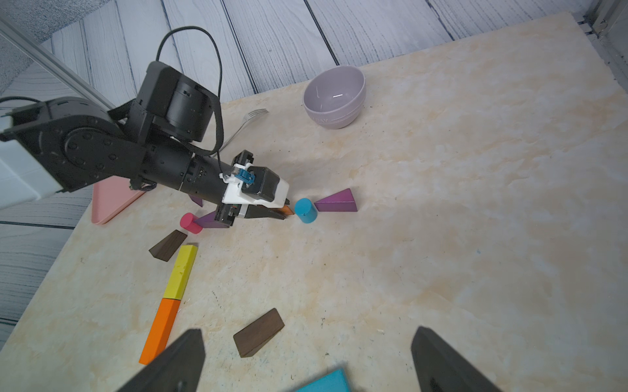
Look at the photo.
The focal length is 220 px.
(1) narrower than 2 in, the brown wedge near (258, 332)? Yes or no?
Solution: Yes
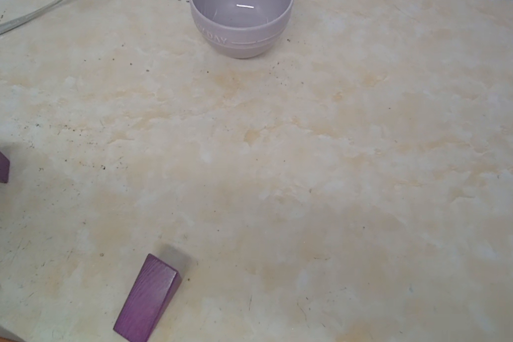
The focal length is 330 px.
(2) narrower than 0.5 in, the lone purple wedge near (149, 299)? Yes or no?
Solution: No
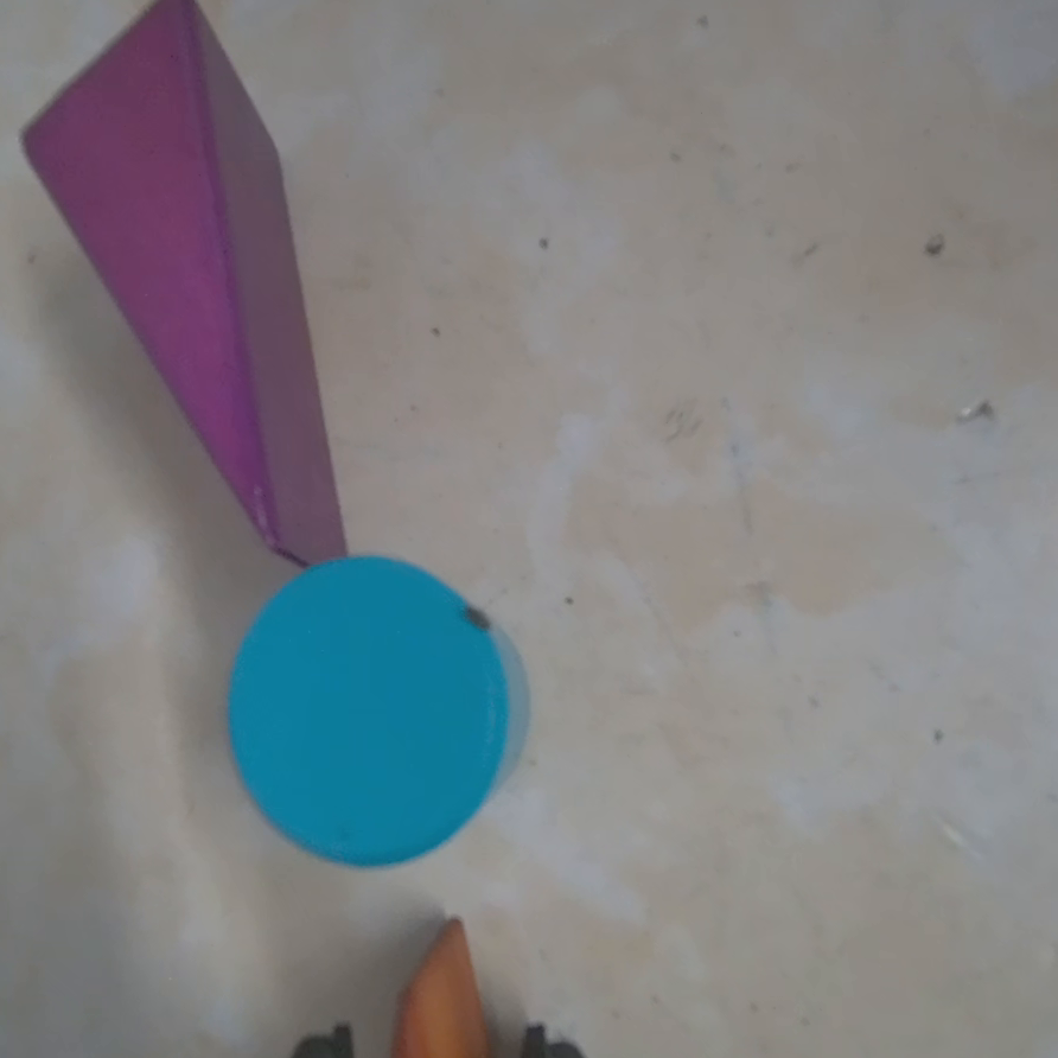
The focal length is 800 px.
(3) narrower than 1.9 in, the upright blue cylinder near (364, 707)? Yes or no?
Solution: Yes
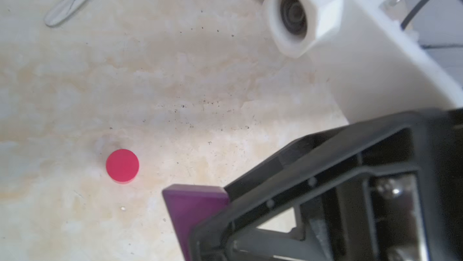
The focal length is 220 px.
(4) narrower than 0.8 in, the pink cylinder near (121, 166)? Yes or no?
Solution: No
